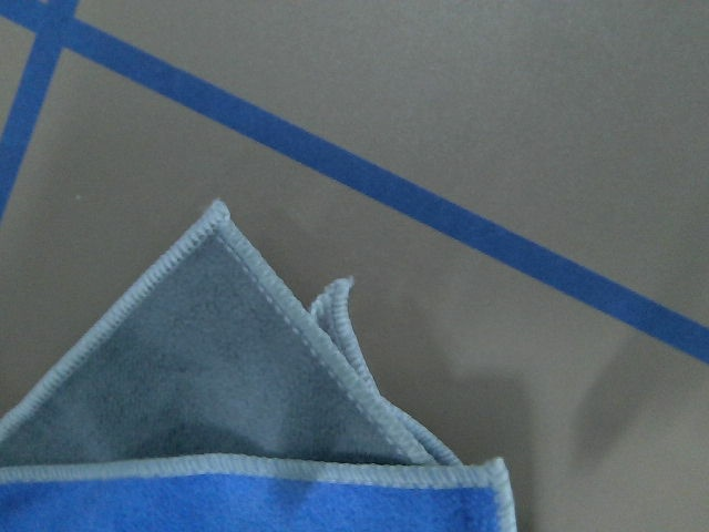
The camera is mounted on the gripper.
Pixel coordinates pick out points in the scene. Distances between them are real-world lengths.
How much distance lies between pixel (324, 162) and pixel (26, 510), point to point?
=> Around 16.4 centimetres.
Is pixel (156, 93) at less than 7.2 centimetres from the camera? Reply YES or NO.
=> NO
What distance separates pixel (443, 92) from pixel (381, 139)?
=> Looks like 2.4 centimetres.
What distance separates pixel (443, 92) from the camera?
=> The depth is 15.9 centimetres.
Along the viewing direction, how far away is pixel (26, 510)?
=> Maybe 18.4 centimetres.
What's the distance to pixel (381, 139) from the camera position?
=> Estimated at 16.3 centimetres.
